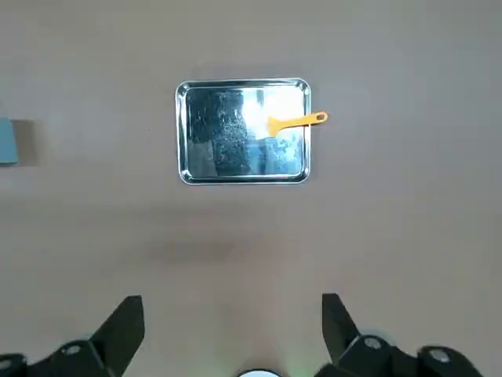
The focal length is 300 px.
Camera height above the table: 0.627 meters
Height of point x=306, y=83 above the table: 0.017 meters
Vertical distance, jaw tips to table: 0.481 meters
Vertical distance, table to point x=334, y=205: 0.000 meters
